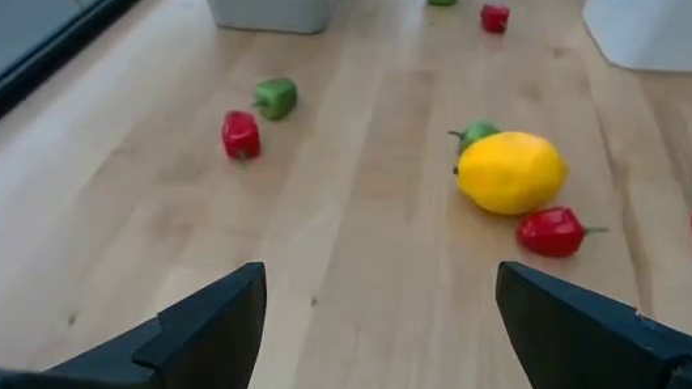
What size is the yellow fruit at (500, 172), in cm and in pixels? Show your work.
True size ≈ 6.7 cm
Opposite edges: (458, 172), (567, 172)
Size in the image = 567 - 458 = 109 px
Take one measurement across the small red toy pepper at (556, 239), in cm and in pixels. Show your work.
True size ≈ 3.1 cm
Opposite edges: (548, 255), (572, 210)
Size in the image = √((572 - 548)² + (255 - 210)²) = 51 px
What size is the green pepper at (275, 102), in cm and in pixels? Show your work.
True size ≈ 3.2 cm
Opposite edges: (272, 79), (278, 118)
Size in the image = √((278 - 272)² + (118 - 79)²) = 39 px
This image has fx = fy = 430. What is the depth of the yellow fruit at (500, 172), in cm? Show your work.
Distance = focal length · true size / size in the image = 430 · 6.7 / 109 = 26.4 cm
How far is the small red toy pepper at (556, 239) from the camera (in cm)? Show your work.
Distance = focal length · true size / size in the image = 430 · 3.1 / 51 = 26.1 cm
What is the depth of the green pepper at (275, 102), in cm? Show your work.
Distance = focal length · true size / size in the image = 430 · 3.2 / 39 = 35.3 cm
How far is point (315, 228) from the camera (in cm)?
28.4
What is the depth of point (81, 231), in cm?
27.9
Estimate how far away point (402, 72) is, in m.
0.402
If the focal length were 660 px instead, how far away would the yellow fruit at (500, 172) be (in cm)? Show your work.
Distance = focal length · true size / size in the image = 660 · 6.7 / 109 = 40.6 cm
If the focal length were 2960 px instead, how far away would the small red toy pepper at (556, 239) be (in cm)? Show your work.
Distance = focal length · true size / size in the image = 2960 · 3.1 / 51 = 179.9 cm
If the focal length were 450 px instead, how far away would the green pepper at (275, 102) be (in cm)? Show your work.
Distance = focal length · true size / size in the image = 450 · 3.2 / 39 = 36.9 cm
